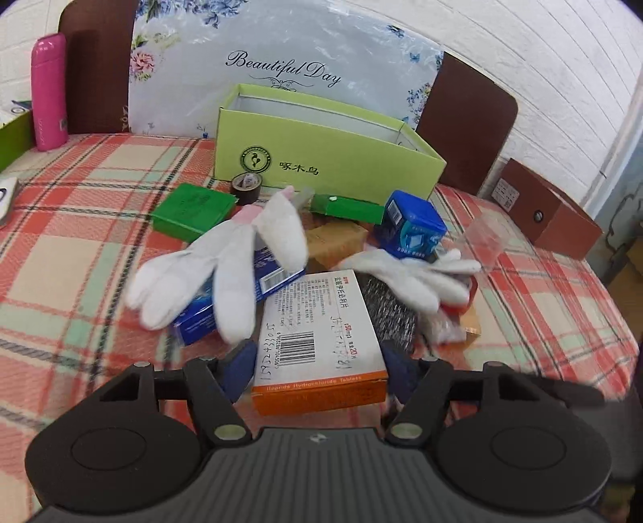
- How far is pixel (146, 76) away from pixel (103, 94)? [cm] Just the number.
= 8.9
- What's the depth to pixel (146, 76)? [cm] Just the number.
= 32.6
- What's the depth of pixel (103, 94) in this frame? [cm] Just the number.
= 32.5
- Find the distance between pixel (277, 101) and the camera. [cm] Just the number.
= 40.1
